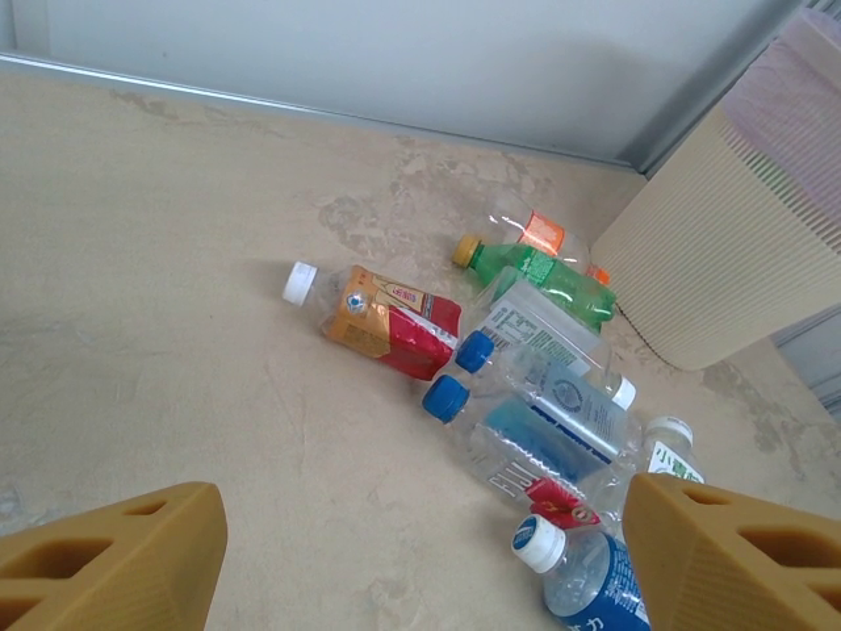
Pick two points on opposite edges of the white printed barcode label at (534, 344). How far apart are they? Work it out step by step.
Physical size ≈ 9.0 cm
Edges: (489, 315), (580, 375)
Apparent size = √((580 − 489)² + (375 − 315)²) = 109 px
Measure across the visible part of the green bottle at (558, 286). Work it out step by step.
Physical size ≈ 16.0 cm
Edges: (458, 246), (613, 309)
Apparent size = √((613 − 458)² + (309 − 246)²) = 167 px
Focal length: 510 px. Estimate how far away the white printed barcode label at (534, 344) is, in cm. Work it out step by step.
Depth = focal length × physical size / apparent size = 510 × 9.0 / 109 = 42.1 cm
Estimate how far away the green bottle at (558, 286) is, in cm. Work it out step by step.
Depth = focal length × physical size / apparent size = 510 × 16.0 / 167 = 48.9 cm
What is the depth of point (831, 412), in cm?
75.3
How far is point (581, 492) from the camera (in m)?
0.36
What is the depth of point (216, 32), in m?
0.54
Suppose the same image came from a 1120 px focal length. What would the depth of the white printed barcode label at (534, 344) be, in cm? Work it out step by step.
Depth = focal length × physical size / apparent size = 1120 × 9.0 / 109 = 92.5 cm
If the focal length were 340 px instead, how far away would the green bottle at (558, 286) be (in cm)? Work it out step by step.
Depth = focal length × physical size / apparent size = 340 × 16.0 / 167 = 32.6 cm
